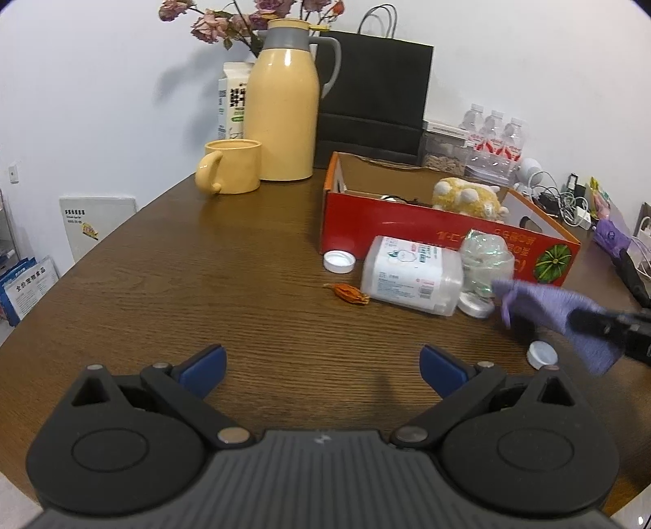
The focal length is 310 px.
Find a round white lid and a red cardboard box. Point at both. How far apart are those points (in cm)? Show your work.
Round white lid: at (337, 261), depth ≈ 29.4 cm
Red cardboard box: at (356, 215), depth ≈ 29.0 cm
Difference across the image ≈ 4.8 cm
Depth difference = 29.4 − 29.0 = 0.4 cm
Total distance = √(difference across the image² + depth difference²) = √(4.8² + 0.4²) = 4.8 cm
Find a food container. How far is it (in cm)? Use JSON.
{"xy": [444, 149], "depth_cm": 60.2}
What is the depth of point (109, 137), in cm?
72.1
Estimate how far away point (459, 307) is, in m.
0.262
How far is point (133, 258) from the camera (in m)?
0.284
